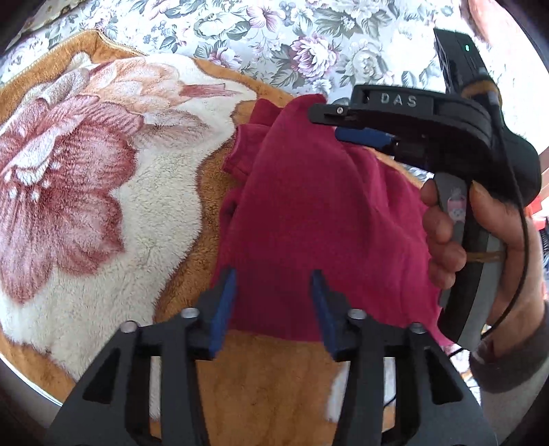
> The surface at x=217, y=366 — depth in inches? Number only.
4.4
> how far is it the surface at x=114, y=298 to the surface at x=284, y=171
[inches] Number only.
5.9
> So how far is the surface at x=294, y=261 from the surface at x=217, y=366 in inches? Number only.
3.6
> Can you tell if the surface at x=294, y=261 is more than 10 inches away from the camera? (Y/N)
N
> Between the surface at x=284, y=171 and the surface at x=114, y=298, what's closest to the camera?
surface at x=114, y=298
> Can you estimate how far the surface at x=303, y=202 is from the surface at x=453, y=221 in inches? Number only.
4.3
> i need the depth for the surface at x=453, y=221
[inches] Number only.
3.8
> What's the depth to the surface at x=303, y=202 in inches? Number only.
6.2
